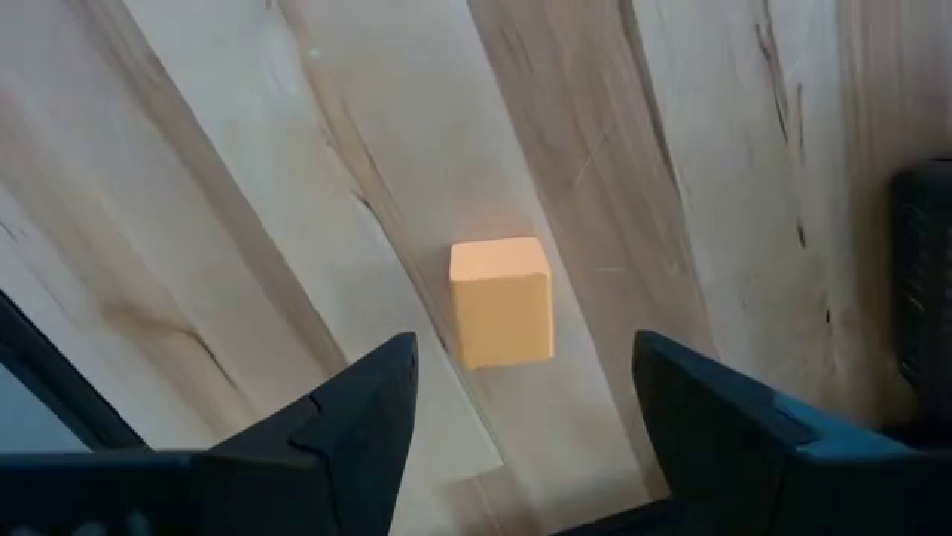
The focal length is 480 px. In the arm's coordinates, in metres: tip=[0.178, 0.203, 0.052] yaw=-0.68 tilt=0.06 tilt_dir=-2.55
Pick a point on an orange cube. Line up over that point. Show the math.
Orange cube: at (500, 301)
Going straight down, the gripper lands at: (525, 290)
Offset right in the image ≈ -0.007 m
Offset up in the image ≈ -0.003 m
Image right, in the arm's axes = (cos(yaw), sin(yaw)) = (cos(-0.68), sin(-0.68)) = (0.778, -0.629)
Image up, in the arm's axes = (-sin(yaw), cos(yaw)) = (0.629, 0.778)
Move = offset right * image right + offset up * image up = -0.007 * (0.778, -0.629) + (-0.003) * (0.629, 0.778) = (-0.007, 0.002) m
New position = tip + move = (0.178, 0.203) + (-0.007, 0.002) = (0.171, 0.205) m
Length of the move = sqrt((-0.007)^2 + 0.002^2) = 0.007 m
Lined up to begin with (within 0.02 m)? 0.007 < 0.02, so yes
